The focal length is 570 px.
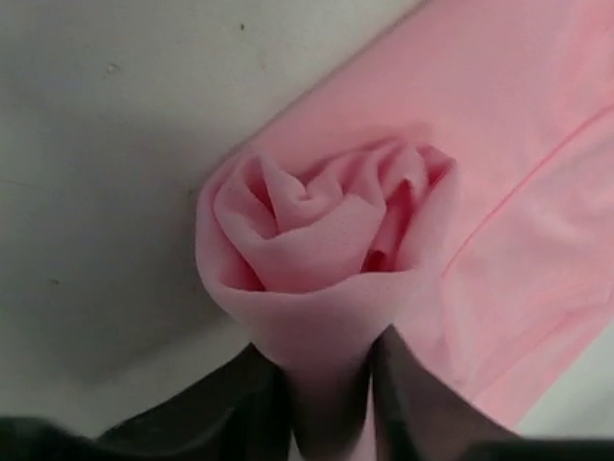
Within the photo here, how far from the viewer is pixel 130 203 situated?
0.431 ft

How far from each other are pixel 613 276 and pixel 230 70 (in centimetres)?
23.9

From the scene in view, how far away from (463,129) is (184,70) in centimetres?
8.9

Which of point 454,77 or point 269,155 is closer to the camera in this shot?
point 269,155

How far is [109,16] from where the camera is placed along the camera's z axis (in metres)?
0.112

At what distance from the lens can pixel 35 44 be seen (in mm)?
107

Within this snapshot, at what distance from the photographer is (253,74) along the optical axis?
0.439ft

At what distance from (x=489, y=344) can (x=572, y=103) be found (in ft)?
0.362

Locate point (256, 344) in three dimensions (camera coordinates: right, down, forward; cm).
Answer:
(-1.0, 2.4, 11.9)

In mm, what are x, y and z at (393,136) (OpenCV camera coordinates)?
(25, -26, 160)

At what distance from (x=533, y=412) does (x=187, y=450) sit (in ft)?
1.117

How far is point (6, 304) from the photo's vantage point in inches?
4.96

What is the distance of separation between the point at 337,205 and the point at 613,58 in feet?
0.442

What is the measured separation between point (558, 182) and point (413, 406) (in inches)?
6.20

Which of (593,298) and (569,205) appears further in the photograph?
(593,298)

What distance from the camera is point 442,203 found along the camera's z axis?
15.1 centimetres

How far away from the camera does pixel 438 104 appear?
164mm

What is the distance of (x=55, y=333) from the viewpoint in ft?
0.445

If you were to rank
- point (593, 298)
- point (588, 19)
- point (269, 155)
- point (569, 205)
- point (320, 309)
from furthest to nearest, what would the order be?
point (593, 298) → point (569, 205) → point (588, 19) → point (269, 155) → point (320, 309)

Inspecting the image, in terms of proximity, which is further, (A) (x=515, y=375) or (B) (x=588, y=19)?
(A) (x=515, y=375)

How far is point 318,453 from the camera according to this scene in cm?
13.4

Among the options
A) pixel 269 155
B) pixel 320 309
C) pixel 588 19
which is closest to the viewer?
pixel 320 309

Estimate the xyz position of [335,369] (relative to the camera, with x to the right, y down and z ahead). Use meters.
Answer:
(0.006, 0.030, 0.120)
